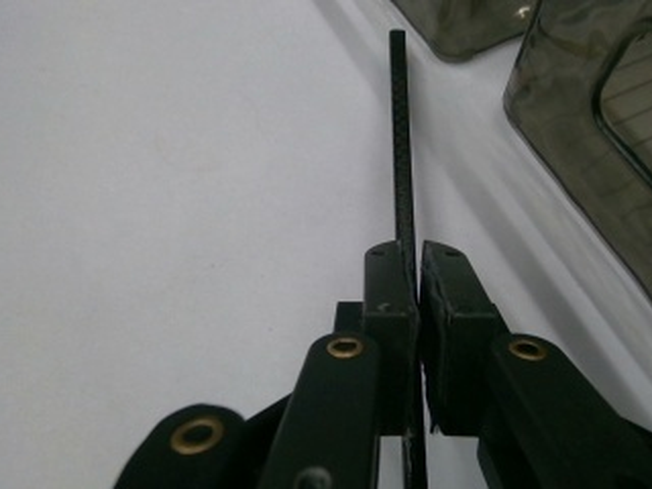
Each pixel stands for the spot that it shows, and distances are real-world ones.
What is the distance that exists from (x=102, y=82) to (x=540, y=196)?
0.575 feet

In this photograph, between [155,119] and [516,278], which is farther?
[155,119]

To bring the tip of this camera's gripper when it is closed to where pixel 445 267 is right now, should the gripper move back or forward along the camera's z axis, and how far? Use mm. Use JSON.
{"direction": "back", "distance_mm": 23}

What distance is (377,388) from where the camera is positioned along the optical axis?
2.39 inches

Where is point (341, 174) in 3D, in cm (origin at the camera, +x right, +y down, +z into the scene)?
(0.6, -2.4, 15.4)

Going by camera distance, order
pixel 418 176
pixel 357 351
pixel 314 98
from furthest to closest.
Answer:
pixel 314 98 → pixel 418 176 → pixel 357 351

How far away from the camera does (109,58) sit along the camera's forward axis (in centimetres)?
19.4

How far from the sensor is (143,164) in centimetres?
16.7

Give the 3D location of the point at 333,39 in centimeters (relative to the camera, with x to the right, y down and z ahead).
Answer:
(0.3, -8.4, 18.3)

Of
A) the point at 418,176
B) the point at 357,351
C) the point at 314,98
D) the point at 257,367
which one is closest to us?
the point at 357,351

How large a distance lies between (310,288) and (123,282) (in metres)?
0.060

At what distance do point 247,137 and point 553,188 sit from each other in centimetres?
10.9

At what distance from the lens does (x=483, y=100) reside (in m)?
0.160

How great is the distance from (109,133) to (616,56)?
169mm

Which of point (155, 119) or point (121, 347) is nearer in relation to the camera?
point (121, 347)

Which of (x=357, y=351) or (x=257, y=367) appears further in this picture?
(x=257, y=367)

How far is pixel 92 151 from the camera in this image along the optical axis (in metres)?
0.172

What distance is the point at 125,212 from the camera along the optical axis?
0.158 meters

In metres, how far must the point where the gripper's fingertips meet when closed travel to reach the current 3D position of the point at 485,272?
0.037

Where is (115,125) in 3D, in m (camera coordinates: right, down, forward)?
(-0.080, -0.046, 0.177)

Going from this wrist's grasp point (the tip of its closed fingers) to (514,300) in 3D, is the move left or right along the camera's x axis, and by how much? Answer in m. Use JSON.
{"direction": "right", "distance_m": 0.037}

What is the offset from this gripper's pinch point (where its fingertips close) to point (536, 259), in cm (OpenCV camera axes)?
(4.6, -0.4, 2.0)

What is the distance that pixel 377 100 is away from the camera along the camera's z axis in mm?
166

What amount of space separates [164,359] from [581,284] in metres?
0.126

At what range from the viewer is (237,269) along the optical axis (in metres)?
0.143

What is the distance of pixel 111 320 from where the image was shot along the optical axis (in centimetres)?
14.2

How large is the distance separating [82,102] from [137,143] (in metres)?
0.035
